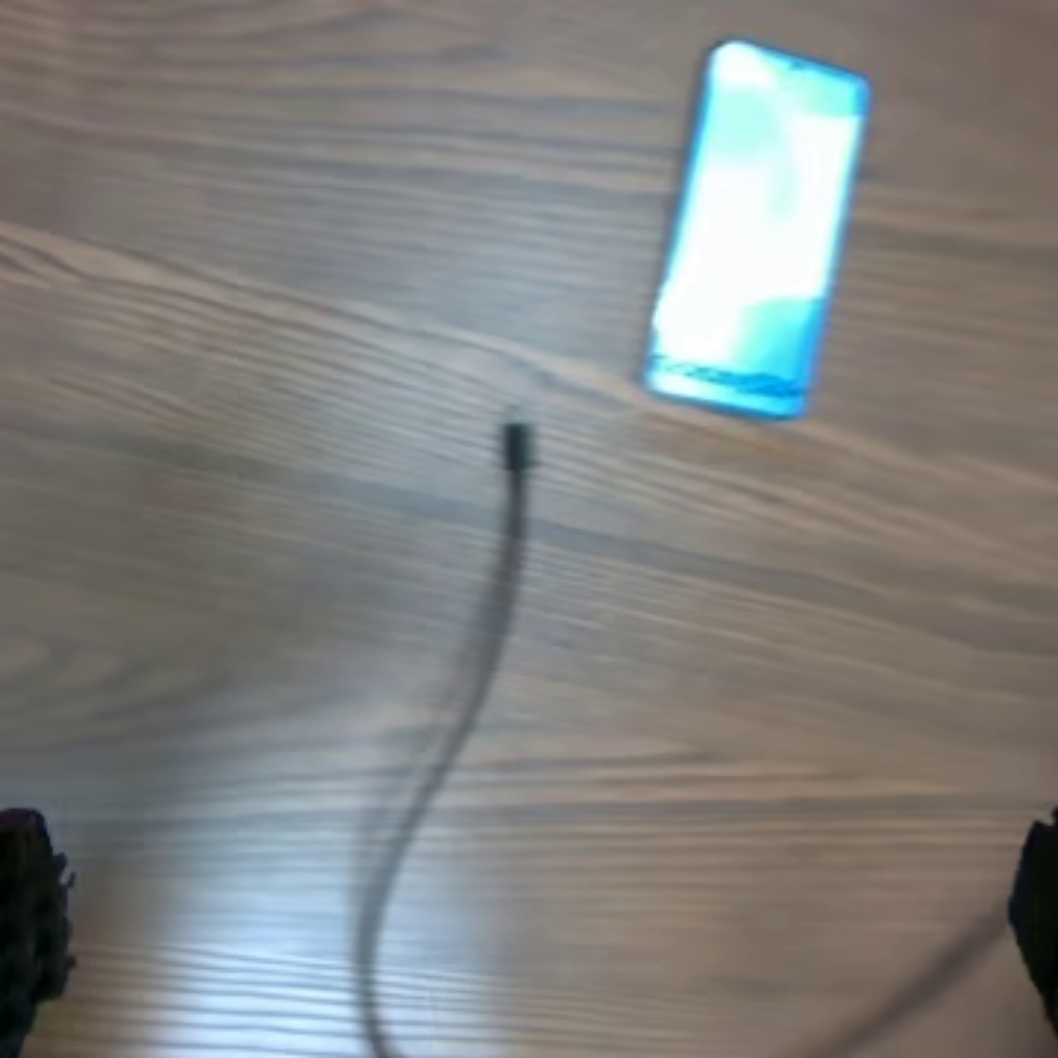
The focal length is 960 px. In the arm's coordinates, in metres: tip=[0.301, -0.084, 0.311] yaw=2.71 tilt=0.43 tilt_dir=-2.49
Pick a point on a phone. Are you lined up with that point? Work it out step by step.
Phone: pixel (739, 318)
Where the gripper would land: (359, 548)
Error right in the image: about 0.164 m
Error up in the image: about 0.102 m
Image right, in the arm's axes = (cos(yaw), sin(yaw)) = (cos(2.71), sin(2.71)) = (-0.908, 0.418)
Image up, in the arm's axes = (-sin(yaw), cos(yaw)) = (-0.418, -0.908)
Move = error right * image right + error up * image up = 0.164 * (-0.908, 0.418) + 0.102 * (-0.418, -0.908) = (-0.192, -0.024) m
Goal = tip + move = (0.301, -0.084) + (-0.192, -0.024) = (0.109, -0.108) m
Distance to move = sqrt((-0.192)^2 + (-0.024)^2) = 0.193 m
Lined up (within 0.02 m)? 0.193 >= 0.02, so no
